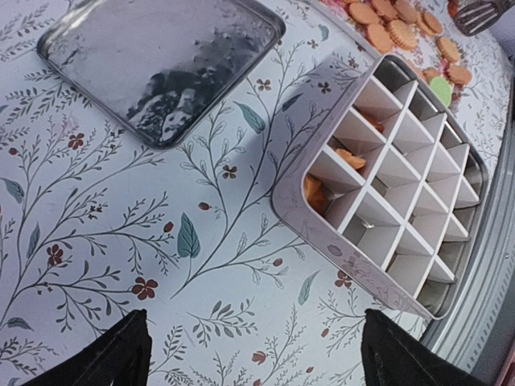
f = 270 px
Must the jaws be moved left so they line up with the metal tray at [156, 62]? Reply YES or NO.
Answer: YES.
gripper pushed 10 centimetres where it points... still short of the metal tray at [156, 62]? Reply YES or NO.
Answer: YES.
Give the vertical distance between the gripper's pointing direction and the metal tray at [156, 62] in the hand-mounted camera view. (Unit: centimetres) No need to be exact. Write numbers in words.
Answer: Ten centimetres up.
